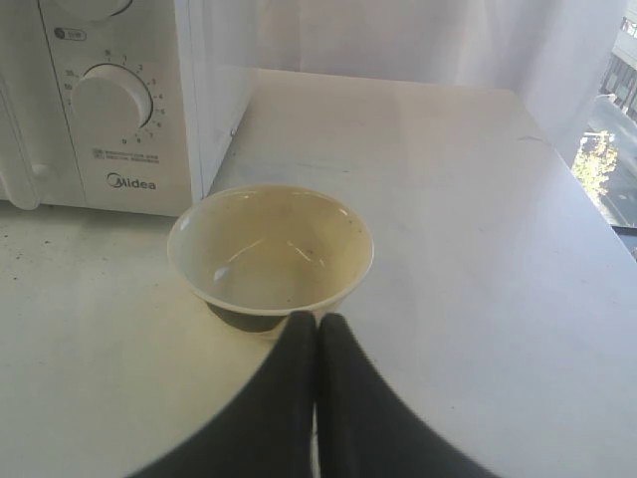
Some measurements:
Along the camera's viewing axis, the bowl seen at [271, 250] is 38 cm out.
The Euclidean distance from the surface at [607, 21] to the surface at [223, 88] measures 57 cm.
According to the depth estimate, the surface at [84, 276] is 35 cm from the camera.
